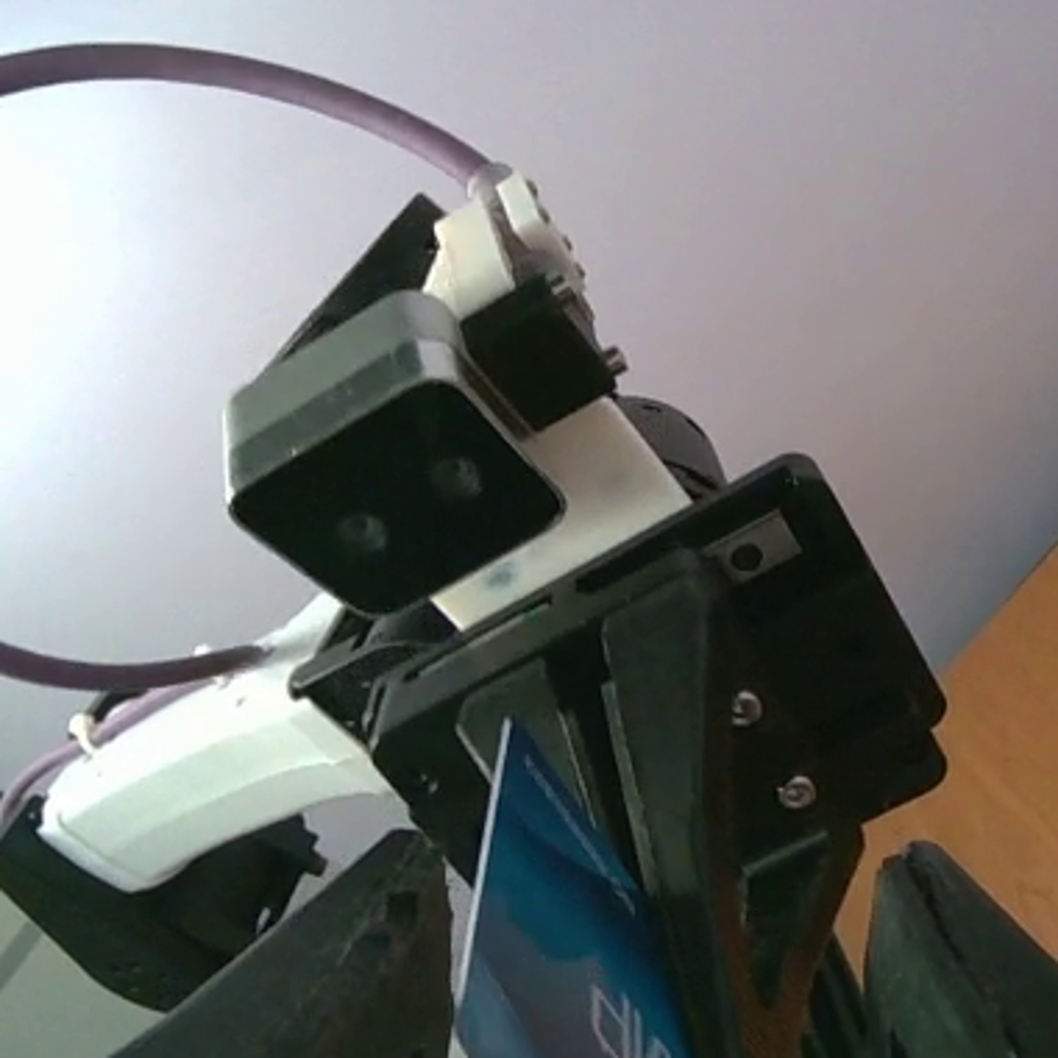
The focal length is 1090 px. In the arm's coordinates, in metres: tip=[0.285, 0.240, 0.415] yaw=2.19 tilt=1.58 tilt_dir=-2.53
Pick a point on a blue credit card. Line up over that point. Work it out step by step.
Blue credit card: at (574, 1045)
Going straight down, the gripper lands: right of the image
Gap right in the image ~ -0.035 m
Gap up in the image ~ 0.010 m
Image right, in the arm's axes = (cos(yaw), sin(yaw)) = (cos(2.19), sin(2.19)) = (-0.580, 0.814)
Image up, in the arm's axes = (-sin(yaw), cos(yaw)) = (-0.814, -0.580)
Move = gap right * image right + gap up * image up = -0.035 * (-0.580, 0.814) + 0.010 * (-0.814, -0.580) = (0.012, -0.034) m
New position = tip + move = (0.285, 0.240) + (0.012, -0.034) = (0.297, 0.206) m
Length of the move = sqrt(0.012**2 + (-0.034)**2) = 0.036 m
Lined up before moving (within 0.02 m)? 0.036 >= 0.02, so no
